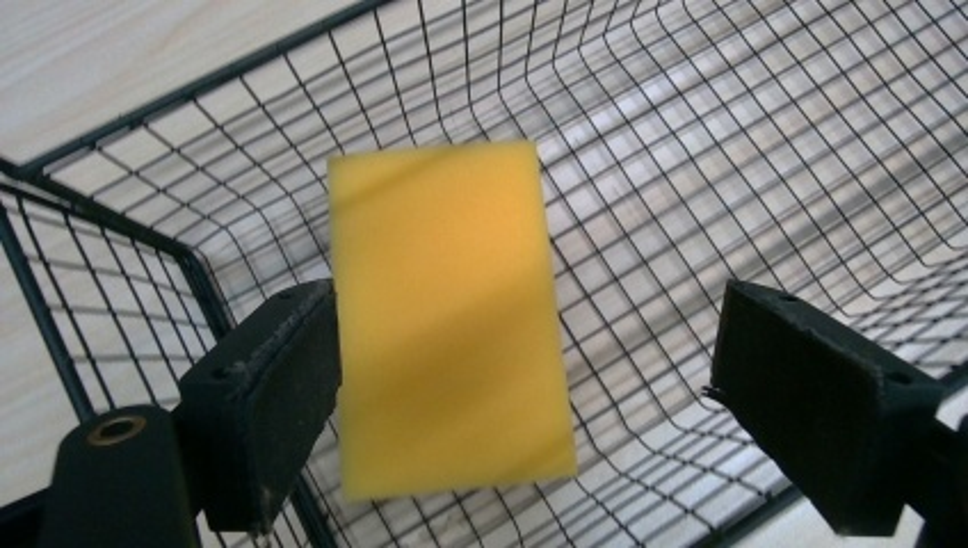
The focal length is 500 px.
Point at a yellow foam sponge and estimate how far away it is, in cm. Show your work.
Location: (455, 416)
Opposite edges: (424, 149), (460, 488)
Size in pixels = √((460 − 424)² + (488 − 149)²) = 341 px
Real size ≈ 10.4 cm
Depth = focal length × real size / size in pixels = 500 × 10.4 / 341 = 15.2 cm
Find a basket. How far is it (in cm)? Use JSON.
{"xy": [745, 126], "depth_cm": 20.1}
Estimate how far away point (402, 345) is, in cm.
14.9
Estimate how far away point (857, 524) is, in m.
0.066
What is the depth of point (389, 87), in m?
0.203
